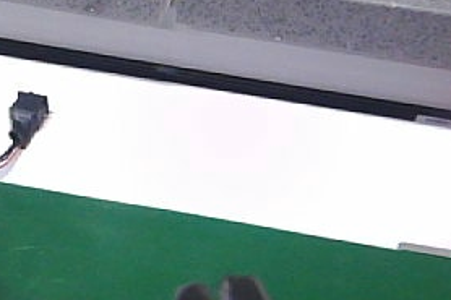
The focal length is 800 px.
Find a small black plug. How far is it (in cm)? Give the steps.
Location: (30, 109)
Edge pixels: (13, 140), (38, 95)
Size in pixels = √((38 − 13)² + (140 − 95)²) = 51 px
Real size ≈ 3.5 cm
Depth = focal length × real size ÷ size in pixels = 800 × 3.5 ÷ 51 = 54.9 cm
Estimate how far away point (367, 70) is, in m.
0.532
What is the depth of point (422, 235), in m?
0.469
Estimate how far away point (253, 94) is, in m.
0.559
